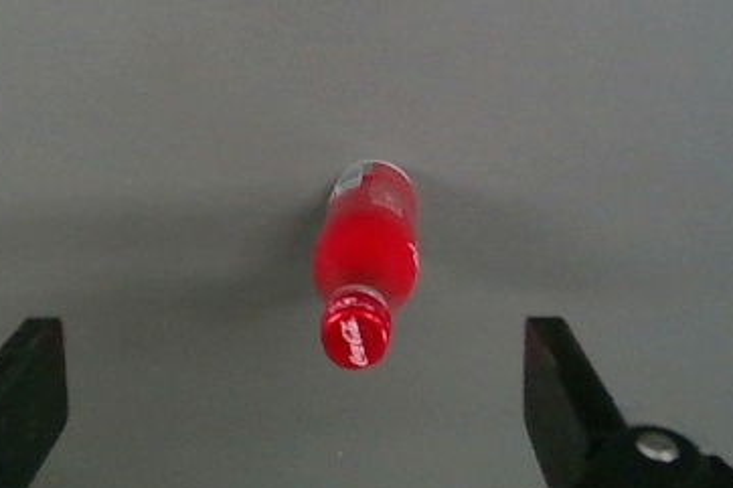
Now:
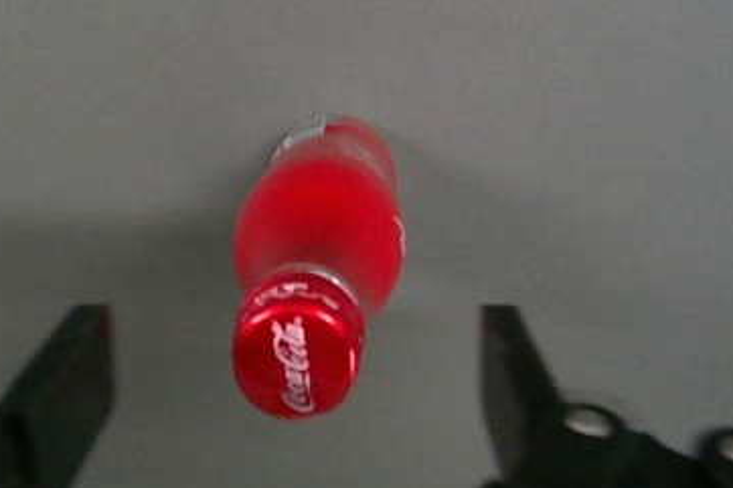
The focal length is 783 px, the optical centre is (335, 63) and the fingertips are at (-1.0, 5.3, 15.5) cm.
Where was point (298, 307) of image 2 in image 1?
[352, 311]
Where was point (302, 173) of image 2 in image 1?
[350, 221]
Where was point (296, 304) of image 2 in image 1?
[351, 310]
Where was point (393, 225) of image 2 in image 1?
[409, 250]
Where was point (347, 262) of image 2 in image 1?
[379, 280]
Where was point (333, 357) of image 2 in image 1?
[374, 336]
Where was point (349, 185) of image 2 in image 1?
[379, 228]
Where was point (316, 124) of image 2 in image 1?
[357, 172]
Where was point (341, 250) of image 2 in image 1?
[375, 273]
